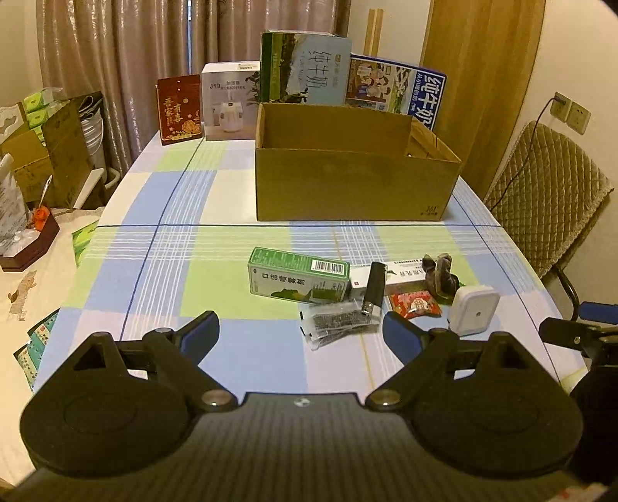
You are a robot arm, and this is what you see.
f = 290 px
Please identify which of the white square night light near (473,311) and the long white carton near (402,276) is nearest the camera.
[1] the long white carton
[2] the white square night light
[2]
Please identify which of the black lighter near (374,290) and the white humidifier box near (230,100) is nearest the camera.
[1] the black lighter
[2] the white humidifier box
[1]
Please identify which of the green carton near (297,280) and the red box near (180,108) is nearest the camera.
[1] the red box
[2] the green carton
[2]
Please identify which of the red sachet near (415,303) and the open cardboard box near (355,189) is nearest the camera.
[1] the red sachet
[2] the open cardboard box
[1]
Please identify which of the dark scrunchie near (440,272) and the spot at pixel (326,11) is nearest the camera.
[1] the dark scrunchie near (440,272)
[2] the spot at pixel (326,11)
[1]
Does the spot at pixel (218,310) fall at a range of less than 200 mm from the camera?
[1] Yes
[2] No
[2]
